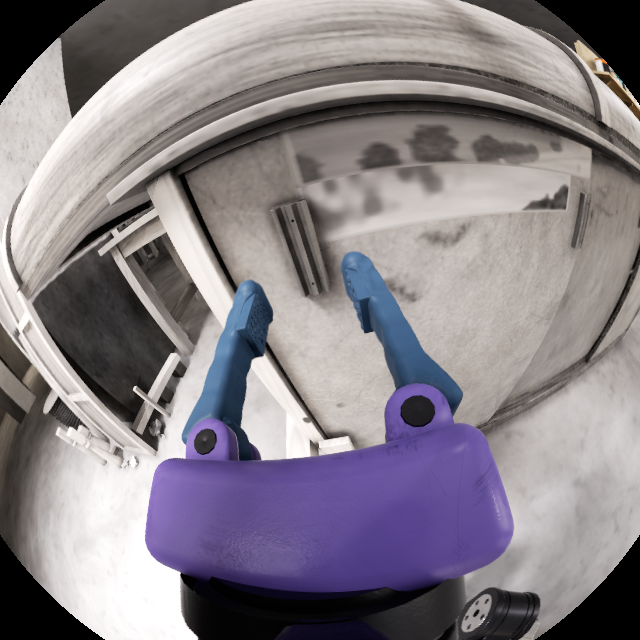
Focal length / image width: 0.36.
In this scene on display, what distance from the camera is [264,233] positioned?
169mm

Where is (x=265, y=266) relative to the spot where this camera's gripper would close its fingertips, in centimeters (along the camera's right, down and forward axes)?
(-3.7, -2.6, 5.3)

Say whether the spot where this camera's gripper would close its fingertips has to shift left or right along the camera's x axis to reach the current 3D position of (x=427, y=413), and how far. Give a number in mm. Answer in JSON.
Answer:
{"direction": "right", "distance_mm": 36}

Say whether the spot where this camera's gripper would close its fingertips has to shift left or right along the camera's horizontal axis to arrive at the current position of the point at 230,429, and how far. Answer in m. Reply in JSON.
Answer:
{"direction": "left", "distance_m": 0.020}

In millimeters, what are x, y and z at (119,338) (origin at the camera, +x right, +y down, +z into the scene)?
(-1105, 102, 942)

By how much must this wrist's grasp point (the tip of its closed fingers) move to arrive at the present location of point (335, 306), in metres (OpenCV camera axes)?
(0.024, 0.006, 0.086)

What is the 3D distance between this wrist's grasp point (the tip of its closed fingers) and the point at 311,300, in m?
0.079

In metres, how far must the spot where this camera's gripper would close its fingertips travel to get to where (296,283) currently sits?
0.069

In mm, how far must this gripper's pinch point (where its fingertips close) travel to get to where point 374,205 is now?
89

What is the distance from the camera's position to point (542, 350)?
0.395 m

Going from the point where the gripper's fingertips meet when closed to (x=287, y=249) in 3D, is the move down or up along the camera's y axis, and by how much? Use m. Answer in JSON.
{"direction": "up", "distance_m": 0.035}

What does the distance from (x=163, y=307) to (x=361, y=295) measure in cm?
139.3

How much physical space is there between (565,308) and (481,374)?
0.924ft

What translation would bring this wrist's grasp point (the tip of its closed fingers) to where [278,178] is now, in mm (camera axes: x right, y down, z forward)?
(-21, -82, 8)

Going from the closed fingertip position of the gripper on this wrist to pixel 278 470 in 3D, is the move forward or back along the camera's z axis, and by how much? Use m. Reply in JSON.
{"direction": "back", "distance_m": 0.094}

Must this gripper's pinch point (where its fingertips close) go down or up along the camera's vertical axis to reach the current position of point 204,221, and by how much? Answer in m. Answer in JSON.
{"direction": "up", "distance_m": 0.059}

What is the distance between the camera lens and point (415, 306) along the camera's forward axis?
22.7 centimetres

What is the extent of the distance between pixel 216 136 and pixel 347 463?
16.1cm

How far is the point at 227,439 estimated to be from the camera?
0.198 ft

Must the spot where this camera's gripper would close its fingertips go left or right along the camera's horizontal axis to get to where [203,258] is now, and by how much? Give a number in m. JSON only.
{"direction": "left", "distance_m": 0.083}
